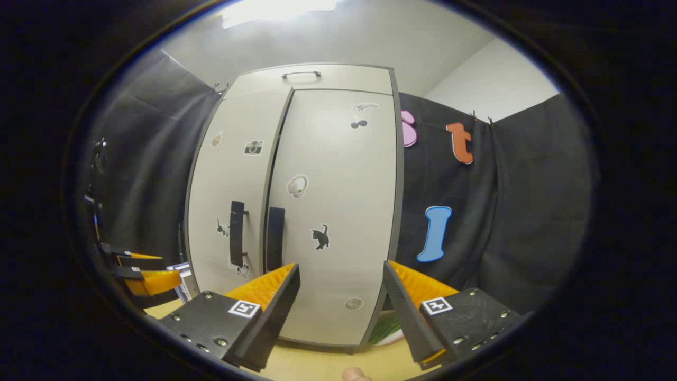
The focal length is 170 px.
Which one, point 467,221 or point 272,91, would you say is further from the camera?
point 467,221

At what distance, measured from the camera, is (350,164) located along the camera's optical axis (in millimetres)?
323

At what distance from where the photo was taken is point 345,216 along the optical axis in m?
0.311

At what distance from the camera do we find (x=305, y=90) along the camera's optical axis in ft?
1.174

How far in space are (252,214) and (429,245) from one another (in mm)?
743

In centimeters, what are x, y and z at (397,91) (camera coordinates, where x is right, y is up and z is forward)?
(15.4, 30.9, 35.3)

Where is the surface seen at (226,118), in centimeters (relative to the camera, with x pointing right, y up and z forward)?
(-27.8, 21.1, 31.1)

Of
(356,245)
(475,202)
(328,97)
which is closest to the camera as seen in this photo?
(356,245)

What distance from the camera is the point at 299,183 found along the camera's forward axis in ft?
1.037

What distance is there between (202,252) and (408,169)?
30.99 inches

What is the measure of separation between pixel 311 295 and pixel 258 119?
0.437 meters

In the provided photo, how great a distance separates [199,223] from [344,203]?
1.077ft

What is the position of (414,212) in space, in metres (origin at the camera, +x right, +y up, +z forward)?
(0.326, -0.089, 0.685)

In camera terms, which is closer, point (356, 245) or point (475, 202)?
point (356, 245)

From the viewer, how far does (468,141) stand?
68.0 cm

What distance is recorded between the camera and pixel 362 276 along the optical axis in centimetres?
29.5

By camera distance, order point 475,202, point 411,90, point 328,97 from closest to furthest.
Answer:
1. point 328,97
2. point 475,202
3. point 411,90

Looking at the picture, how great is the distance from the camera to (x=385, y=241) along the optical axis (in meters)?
0.305

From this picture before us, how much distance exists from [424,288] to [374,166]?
269mm

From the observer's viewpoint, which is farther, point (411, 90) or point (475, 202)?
point (411, 90)

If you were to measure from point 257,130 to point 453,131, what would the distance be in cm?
88.7

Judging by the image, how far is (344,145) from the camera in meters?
0.328

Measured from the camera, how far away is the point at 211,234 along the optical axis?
0.276 m
